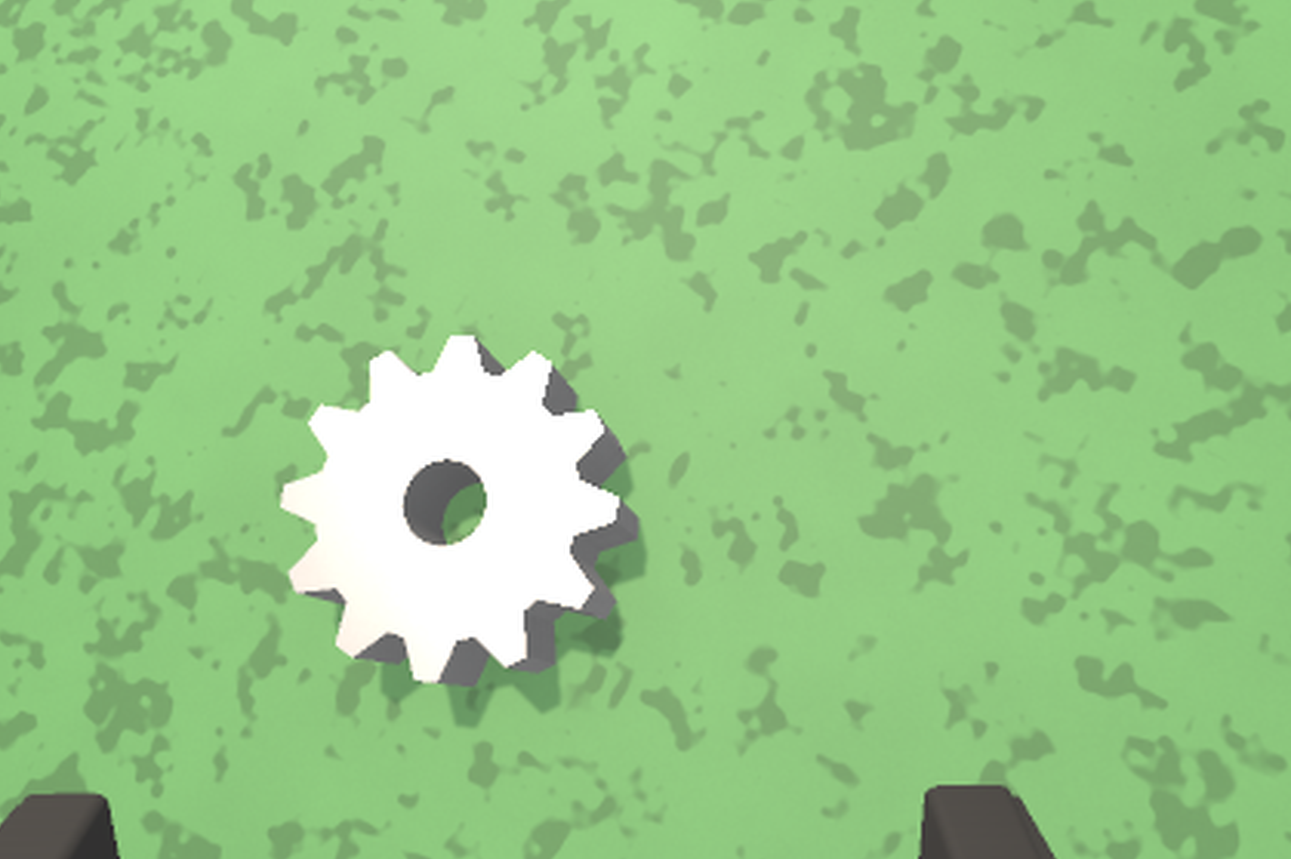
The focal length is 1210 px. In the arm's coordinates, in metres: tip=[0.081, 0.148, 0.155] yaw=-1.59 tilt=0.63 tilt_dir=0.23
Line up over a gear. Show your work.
Gear: pixel (414, 487)
Where the gripper would land if lowered vertically: (671, 798)
Offset right in the picture ≈ -0.038 m
Offset up in the picture ≈ 0.048 m
Picture right, in the arm's axes = (cos(yaw), sin(yaw)) = (cos(-1.59), sin(-1.59)) = (-0.019, -1.000)
Picture up, in the arm's axes = (-sin(yaw), cos(yaw)) = (1.000, -0.019)
Move = offset right × picture right + offset up × picture up = -0.038 × (-0.019, -1.000) + 0.048 × (1.000, -0.019) = (0.049, 0.037) m
Goal = tip + move = (0.081, 0.148) + (0.049, 0.037) = (0.130, 0.185) m
Distance to move = √(0.049² + 0.037²) = 0.061 m
Lined up before moving (within 0.02 m)? 0.061 ≥ 0.02, so no
